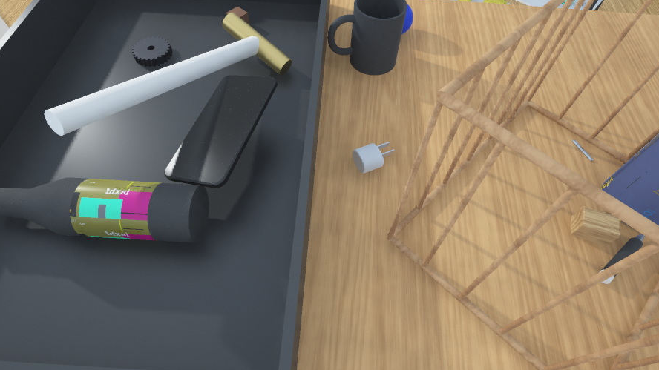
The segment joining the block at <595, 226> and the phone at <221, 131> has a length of 41.8 cm.
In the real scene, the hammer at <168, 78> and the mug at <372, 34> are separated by 26.5 cm, point to point.
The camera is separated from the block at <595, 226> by 41.1 cm.
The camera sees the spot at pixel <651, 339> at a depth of 23.6 cm.
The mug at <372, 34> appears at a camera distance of 51.2 cm.
